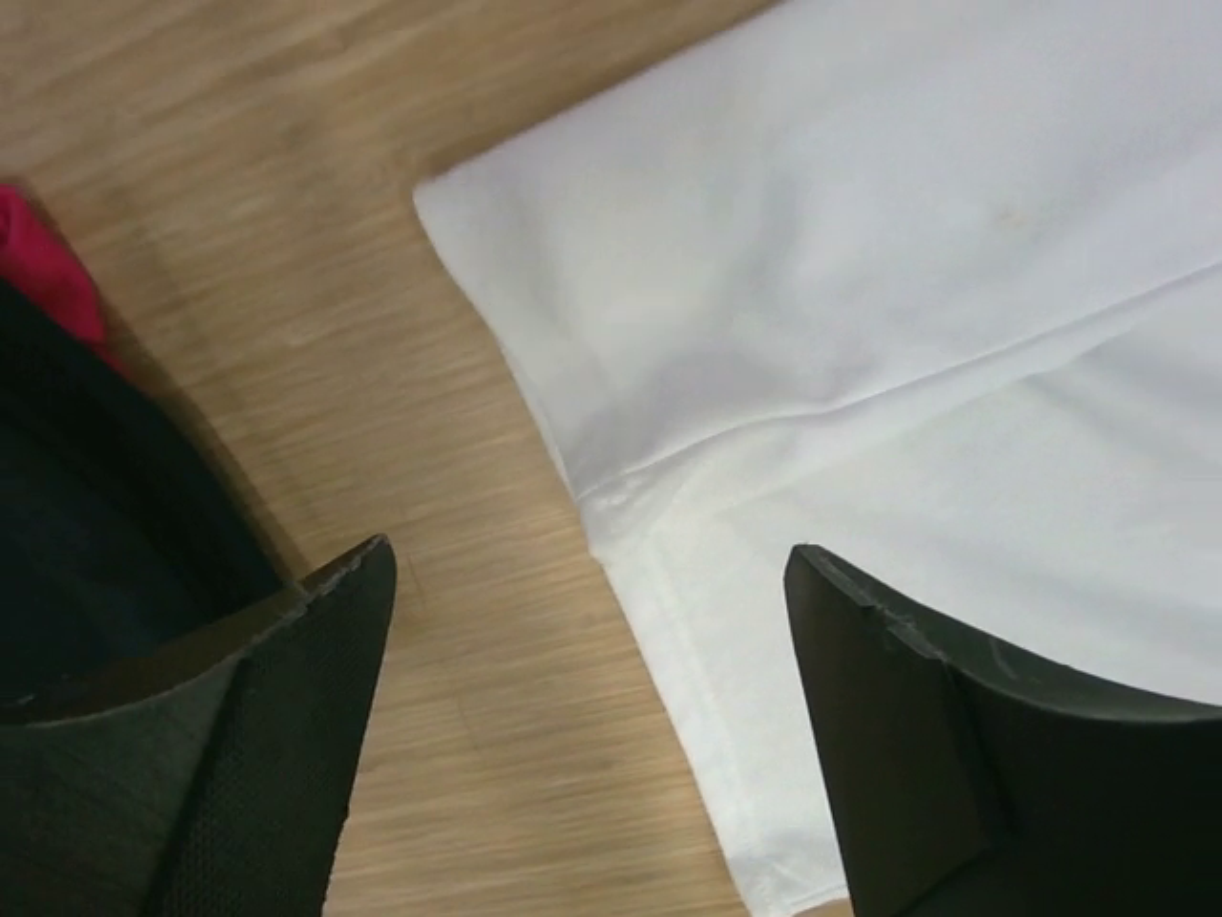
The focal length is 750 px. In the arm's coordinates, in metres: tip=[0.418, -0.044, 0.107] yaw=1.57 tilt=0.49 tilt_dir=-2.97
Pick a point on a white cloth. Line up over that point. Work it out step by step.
White cloth: at (860, 281)
Spot straight below the gripper: (626, 405)
Offset right in the image ≈ 0.067 m
Offset up in the image ≈ 0.040 m
Image right, in the arm's axes = (cos(yaw), sin(yaw)) = (cos(1.57), sin(1.57)) = (0.001, 1.000)
Image up, in the arm's axes = (-sin(yaw), cos(yaw)) = (-1.000, 0.001)
Move = offset right × image right + offset up × image up = 0.067 × (0.001, 1.000) + 0.040 × (-1.000, 0.001) = (-0.040, 0.067) m
Target = tip + move = (0.418, -0.044) + (-0.040, 0.067) = (0.378, 0.023) m
Length of the move = √((-0.040)² + 0.067²) = 0.078 m
Lined up already (within 0.02 m)? 0.078 ≥ 0.02, so no
